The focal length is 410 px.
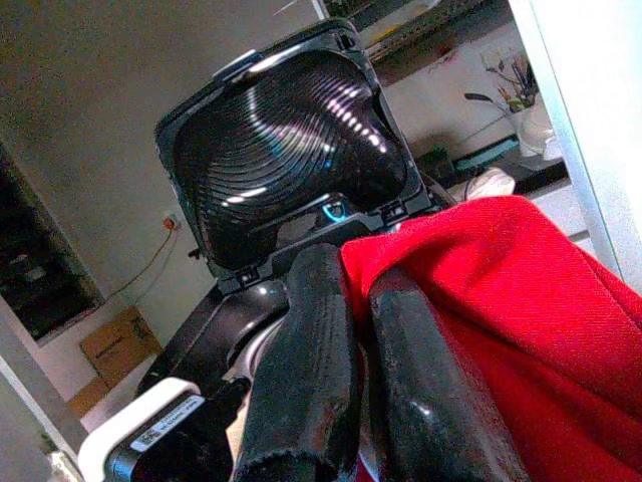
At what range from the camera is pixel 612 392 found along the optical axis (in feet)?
0.261

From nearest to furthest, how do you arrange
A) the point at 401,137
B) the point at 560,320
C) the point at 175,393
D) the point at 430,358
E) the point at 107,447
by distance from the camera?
the point at 430,358 < the point at 560,320 < the point at 107,447 < the point at 175,393 < the point at 401,137

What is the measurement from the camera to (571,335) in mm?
81

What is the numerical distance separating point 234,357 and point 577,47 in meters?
0.771

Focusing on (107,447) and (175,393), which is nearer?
(107,447)

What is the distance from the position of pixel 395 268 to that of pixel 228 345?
820 millimetres

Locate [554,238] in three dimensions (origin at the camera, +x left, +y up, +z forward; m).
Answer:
(-0.050, -0.001, 0.084)

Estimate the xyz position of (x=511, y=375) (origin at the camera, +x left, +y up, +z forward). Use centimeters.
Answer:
(-4.0, -2.9, 8.4)

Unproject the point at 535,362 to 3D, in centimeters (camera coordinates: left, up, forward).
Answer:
(-4.6, -2.7, 8.5)

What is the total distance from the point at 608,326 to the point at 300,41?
799 mm

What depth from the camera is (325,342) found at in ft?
0.203

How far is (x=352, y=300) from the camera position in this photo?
78mm

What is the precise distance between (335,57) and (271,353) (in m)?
0.778

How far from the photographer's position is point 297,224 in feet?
2.771

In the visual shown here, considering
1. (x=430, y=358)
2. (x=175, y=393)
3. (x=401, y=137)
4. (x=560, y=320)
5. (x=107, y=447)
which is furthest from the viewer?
(x=401, y=137)

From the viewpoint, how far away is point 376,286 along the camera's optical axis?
0.077 metres

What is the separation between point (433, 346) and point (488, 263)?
0.102 ft

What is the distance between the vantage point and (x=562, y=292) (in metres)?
0.083

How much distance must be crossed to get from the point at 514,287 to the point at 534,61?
291mm

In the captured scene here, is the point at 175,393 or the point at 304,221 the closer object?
the point at 175,393

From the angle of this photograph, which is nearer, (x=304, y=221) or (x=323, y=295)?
(x=323, y=295)

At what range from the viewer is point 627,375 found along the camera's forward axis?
3.10 inches

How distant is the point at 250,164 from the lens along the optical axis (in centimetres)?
81.4
